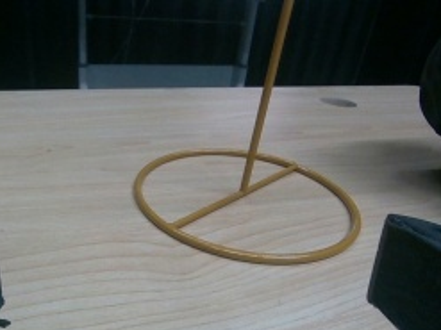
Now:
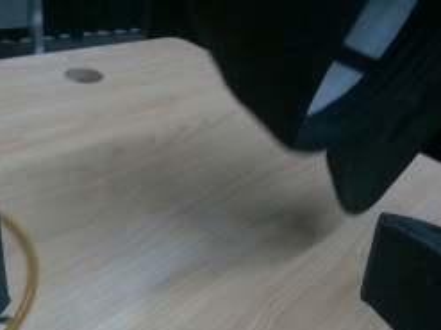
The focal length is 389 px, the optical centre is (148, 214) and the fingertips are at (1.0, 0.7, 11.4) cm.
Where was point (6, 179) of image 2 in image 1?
[300, 153]
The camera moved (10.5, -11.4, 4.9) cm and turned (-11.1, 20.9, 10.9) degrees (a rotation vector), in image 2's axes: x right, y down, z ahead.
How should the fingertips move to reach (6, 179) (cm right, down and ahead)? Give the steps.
Same point in image 1: (300, 153)
Lens distortion: small
Corrected for the turn = (300, 153) rotated by (11.1, -20.9, -10.9) degrees = (134, 64)
Shift in x = 134 - 6 = 128 px
Pixels from centre = 134 - 148 = -14 px
Depth = (focal length × move right - pixels from centre × move ahead) / shift = (389 × 10.5 - (-14) × 4.9) / 128 = (4084.5 - (-68.6)) / 128 = 4153.1 / 128 = 32.4 cm
Right of the camera = (x - centre x) × depth / focal length = (6 - 148) × 32.4 / 389 = -11.8 cm
Down from the camera = (y - centre y) × depth / focal length = (179 - 214) × 32.4 / 389 = -2.9 cm
Offset = (right, down, depth) - fingertips = (-11.8, -2.9, 32.4) - (1.0, 0.7, 11.4) = (-12.8, -3.6, 21.0) cm
Between the fingers? no
